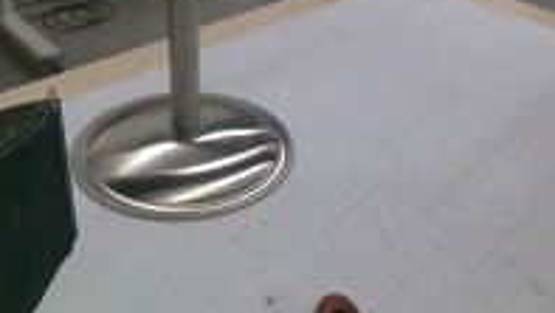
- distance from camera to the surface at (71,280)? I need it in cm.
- Approx. 32.9 cm.
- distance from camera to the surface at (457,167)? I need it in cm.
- Approx. 42.7 cm.
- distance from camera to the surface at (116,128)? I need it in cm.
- Approx. 43.4 cm.
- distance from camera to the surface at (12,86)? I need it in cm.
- Approx. 171.5 cm.
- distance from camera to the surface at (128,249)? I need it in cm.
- Approx. 34.9 cm.
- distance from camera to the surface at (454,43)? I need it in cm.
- Approx. 59.7 cm.
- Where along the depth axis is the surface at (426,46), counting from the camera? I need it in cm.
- Approx. 58.9 cm.
